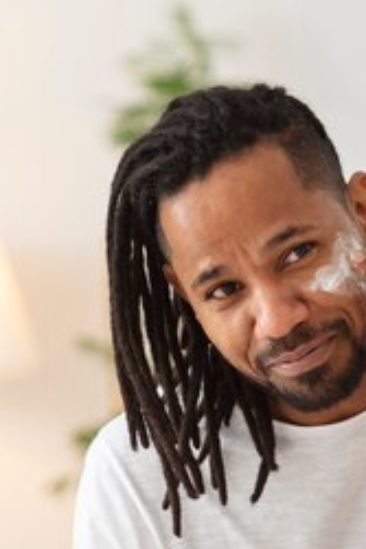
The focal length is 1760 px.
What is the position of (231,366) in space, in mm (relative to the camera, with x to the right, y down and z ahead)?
(38, 73, 1402)

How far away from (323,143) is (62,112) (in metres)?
0.21

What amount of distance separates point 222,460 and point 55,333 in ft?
0.57

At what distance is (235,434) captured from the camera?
1.41 metres

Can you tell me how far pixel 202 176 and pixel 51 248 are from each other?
0.13 metres

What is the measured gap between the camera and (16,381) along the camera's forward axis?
134cm

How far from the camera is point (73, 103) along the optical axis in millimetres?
1440

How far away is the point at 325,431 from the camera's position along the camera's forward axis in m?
1.41

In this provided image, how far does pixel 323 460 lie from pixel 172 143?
282mm

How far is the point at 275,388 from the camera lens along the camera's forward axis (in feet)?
4.62

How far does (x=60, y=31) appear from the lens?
56.5 inches

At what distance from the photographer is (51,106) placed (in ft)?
4.62

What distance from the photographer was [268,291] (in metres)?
1.39

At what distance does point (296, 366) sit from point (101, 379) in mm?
156

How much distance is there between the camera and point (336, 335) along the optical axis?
4.61ft

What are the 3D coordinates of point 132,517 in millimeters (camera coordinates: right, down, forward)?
(-40, 195, 1413)

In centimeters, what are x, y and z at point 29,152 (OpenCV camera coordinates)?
(-12, -10, 139)

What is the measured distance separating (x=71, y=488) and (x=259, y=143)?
314 mm
